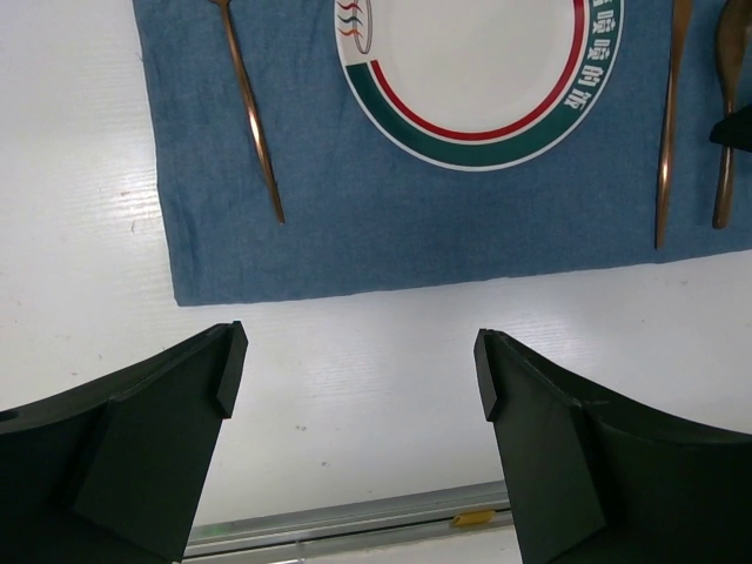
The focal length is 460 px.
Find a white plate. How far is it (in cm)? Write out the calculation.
Pixel: (476, 85)
Endpoints: (350, 85), (604, 85)
Size in the image = 604 - 350 = 254 px
Actual size ≈ 18.1 cm
Distance = focal length * actual size / size in the image = 460 * 18.1 / 254 = 32.8 cm
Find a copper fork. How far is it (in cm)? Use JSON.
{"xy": [254, 122], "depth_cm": 33.3}
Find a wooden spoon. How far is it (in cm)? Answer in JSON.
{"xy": [732, 34], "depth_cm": 33.8}
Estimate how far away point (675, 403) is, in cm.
42.0
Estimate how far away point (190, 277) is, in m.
0.35
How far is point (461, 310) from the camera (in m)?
0.38
